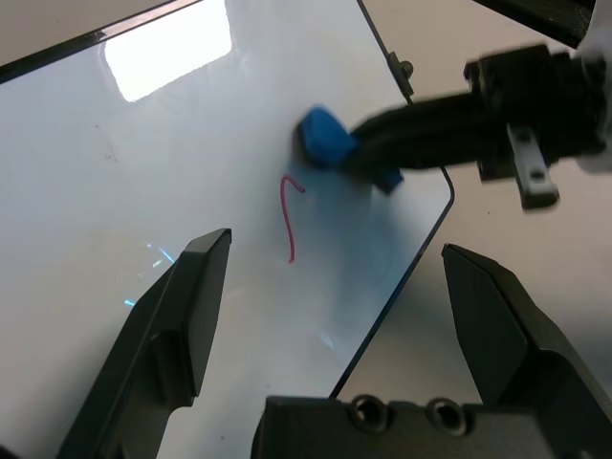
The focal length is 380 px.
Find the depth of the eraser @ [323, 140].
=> 23.3 centimetres
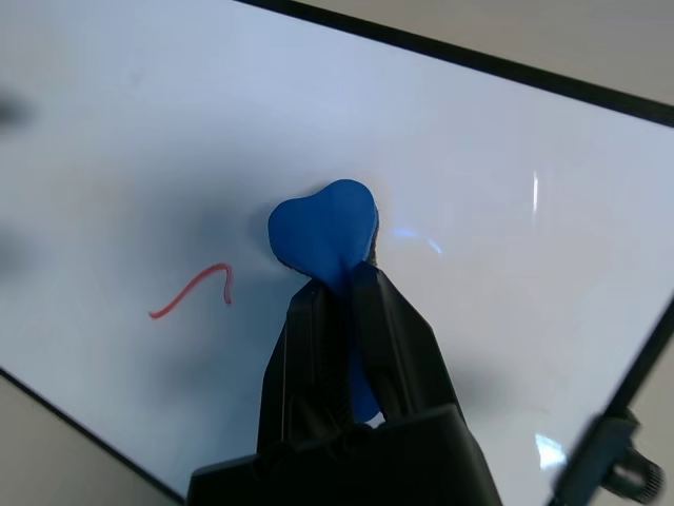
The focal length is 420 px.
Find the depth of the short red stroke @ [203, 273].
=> 20.4 centimetres
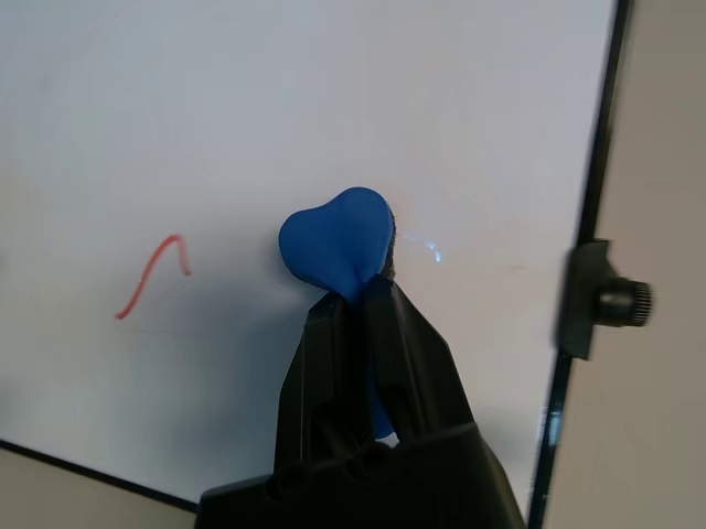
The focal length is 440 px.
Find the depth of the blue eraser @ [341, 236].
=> 13.0 centimetres
